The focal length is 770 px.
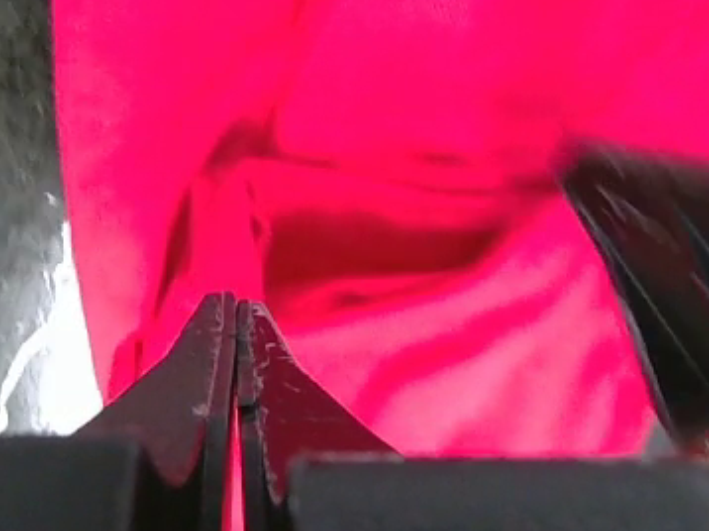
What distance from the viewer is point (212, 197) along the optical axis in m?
0.212

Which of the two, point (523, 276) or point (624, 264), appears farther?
point (523, 276)

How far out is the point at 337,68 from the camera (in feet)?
0.696

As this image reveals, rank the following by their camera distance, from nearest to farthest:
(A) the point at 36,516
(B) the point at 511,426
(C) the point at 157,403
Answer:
1. (A) the point at 36,516
2. (C) the point at 157,403
3. (B) the point at 511,426

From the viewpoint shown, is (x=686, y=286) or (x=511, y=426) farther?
(x=511, y=426)

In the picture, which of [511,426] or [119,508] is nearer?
[119,508]

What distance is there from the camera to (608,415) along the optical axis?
0.953ft

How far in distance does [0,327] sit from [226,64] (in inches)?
3.83

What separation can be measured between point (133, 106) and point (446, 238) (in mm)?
104

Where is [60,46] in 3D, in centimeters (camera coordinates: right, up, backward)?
(-7.5, 5.6, -18.7)

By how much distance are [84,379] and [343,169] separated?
99 mm

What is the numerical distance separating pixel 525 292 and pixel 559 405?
4.9 cm

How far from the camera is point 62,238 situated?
0.206 meters

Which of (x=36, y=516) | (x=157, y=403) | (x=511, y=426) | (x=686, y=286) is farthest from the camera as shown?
(x=511, y=426)

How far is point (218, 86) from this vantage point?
0.203 meters

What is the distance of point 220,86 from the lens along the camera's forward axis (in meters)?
0.203

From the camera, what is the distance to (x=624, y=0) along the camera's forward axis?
0.783ft

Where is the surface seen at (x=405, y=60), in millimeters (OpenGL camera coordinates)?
(14, 58, -218)

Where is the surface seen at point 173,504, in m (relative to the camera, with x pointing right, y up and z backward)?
(-0.010, -0.013, -0.043)

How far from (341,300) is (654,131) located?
0.380 feet

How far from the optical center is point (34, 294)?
20.8cm

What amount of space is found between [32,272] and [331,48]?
0.103m

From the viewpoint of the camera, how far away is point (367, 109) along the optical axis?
22.0 centimetres
